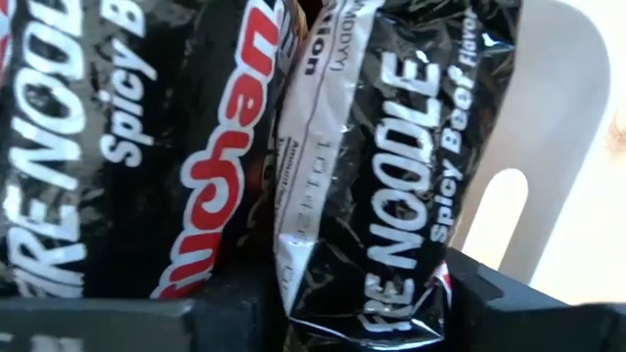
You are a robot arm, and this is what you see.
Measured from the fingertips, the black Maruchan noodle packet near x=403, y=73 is 7 cm away.
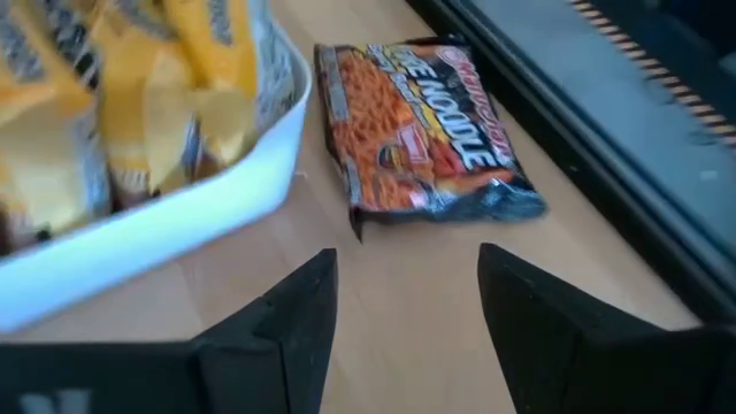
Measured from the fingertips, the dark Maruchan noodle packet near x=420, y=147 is 11 cm away.
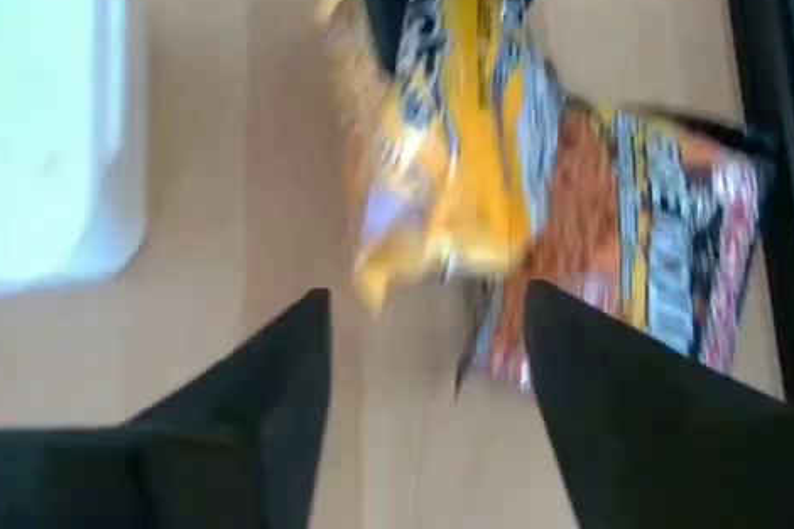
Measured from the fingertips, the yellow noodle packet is 5 cm away.
